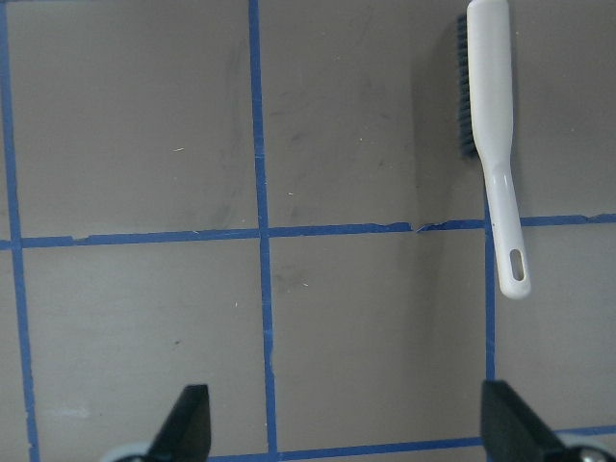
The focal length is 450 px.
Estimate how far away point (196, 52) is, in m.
0.438
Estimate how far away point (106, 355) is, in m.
0.454
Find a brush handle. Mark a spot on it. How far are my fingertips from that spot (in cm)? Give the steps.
Where the fingertips would meet: pixel (343, 393), depth ≈ 16.0 cm
Brush handle: pixel (514, 281), depth ≈ 38.3 cm
Forward = object depth - fingertip depth = 38.3 - 16.0 = 22.3 cm
Right of the fingertips ≈ 16.4 cm
Down from the fingertips ≈ -1.6 cm
Distance = √(forward² + right² + down²) = √(22.3² + 16.4² + (-1.6)²) = 27.7 cm
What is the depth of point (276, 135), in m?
0.449
